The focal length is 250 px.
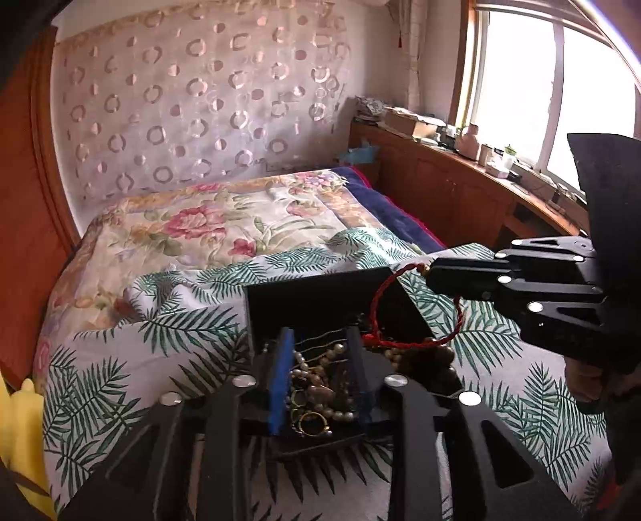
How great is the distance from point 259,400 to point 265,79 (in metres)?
1.968

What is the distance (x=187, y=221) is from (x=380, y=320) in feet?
2.993

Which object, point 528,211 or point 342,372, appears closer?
point 342,372

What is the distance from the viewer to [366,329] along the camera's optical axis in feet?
0.712

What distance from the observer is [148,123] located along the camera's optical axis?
116.9 centimetres

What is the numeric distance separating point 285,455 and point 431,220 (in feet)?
5.254

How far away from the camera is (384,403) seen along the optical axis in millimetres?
72

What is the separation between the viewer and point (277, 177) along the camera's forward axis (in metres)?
1.227

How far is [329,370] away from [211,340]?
11.1 cm

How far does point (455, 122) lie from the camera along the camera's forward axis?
1381 mm

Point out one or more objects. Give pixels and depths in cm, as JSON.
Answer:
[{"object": "open black box", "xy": [317, 299], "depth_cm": 20.5}, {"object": "wooden ledge", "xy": [461, 160], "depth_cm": 115.0}, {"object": "palm-leaf bedspread", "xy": [160, 361], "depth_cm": 18.1}]

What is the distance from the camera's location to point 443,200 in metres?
1.320

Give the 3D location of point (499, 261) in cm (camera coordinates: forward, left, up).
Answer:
(12.3, -11.1, 0.7)

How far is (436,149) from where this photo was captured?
1265mm

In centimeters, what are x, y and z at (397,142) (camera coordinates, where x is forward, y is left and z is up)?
(149.6, -54.3, 91.8)

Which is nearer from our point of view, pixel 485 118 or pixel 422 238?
pixel 422 238

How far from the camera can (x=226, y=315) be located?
0.230 metres

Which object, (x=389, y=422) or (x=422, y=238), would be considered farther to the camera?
(x=422, y=238)
